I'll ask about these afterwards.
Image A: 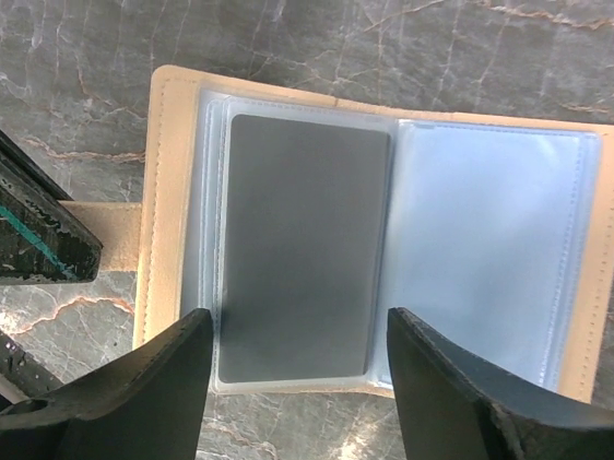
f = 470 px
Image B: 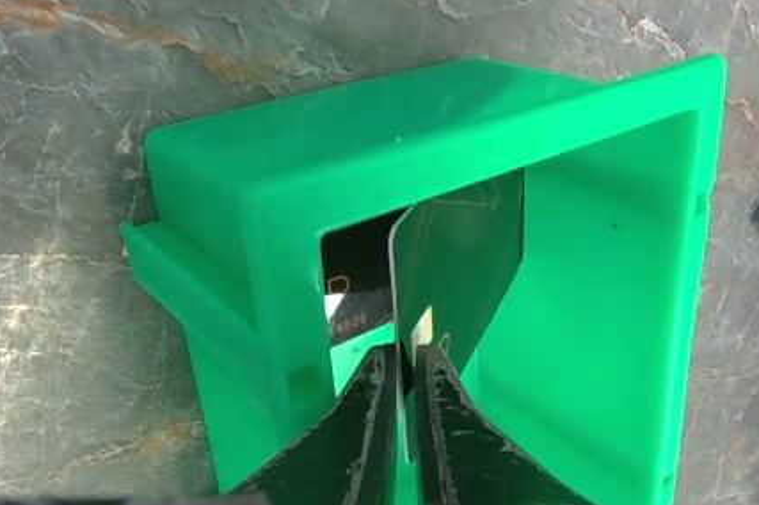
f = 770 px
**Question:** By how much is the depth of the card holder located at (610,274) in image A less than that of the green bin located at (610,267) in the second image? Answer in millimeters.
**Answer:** 51

